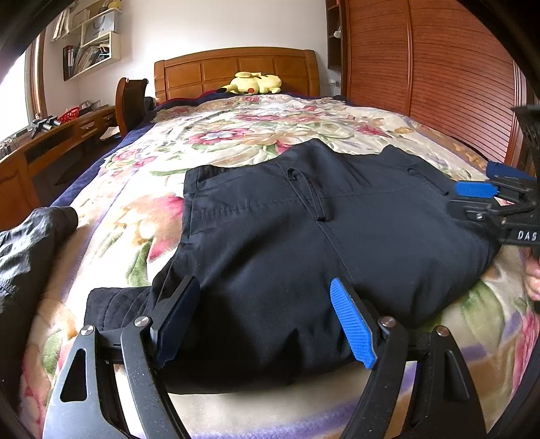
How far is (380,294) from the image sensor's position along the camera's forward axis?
0.11m

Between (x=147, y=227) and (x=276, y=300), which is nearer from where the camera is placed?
(x=276, y=300)

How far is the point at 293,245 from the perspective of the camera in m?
0.15

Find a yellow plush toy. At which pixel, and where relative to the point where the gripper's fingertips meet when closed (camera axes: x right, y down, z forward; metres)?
(253, 83), offset (-0.083, -1.060, 1.106)

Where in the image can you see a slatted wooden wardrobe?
(439,78)

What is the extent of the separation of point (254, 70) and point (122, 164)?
1445 mm

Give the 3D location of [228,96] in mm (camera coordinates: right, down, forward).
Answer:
(-249, -897, 1216)

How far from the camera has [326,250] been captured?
0.14 metres

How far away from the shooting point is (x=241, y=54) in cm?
125.7

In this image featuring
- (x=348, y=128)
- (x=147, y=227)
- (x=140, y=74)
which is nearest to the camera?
(x=147, y=227)

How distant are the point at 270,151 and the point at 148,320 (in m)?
0.40

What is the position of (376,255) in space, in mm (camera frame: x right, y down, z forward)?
(80, 21, 134)

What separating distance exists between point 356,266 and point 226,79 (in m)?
1.73

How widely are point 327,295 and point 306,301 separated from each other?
13 mm

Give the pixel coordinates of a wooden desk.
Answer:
[51, 135]

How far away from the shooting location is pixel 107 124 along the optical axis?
43.42 inches

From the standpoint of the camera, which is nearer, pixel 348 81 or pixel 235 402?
pixel 235 402

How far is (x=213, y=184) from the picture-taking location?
0.23 meters

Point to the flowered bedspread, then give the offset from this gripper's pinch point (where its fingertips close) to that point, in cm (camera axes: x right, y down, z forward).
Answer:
[236, 135], offset (-7.8, -28.5, 40.0)

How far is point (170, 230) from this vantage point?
222 mm

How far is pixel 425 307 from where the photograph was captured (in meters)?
0.11
